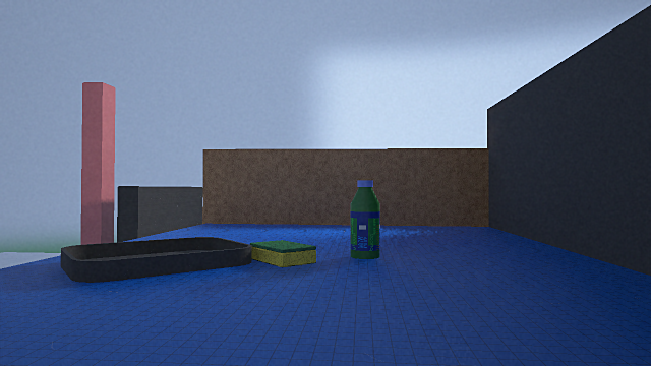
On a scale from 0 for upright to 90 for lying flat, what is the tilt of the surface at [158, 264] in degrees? about 0°
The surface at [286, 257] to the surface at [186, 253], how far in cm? about 15.5 centimetres
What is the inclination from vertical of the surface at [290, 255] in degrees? about 1°
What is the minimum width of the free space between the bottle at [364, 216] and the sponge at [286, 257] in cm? about 8.7 centimetres
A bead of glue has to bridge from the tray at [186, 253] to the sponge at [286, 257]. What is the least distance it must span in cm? about 0.7 centimetres
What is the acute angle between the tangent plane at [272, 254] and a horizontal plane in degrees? about 89°
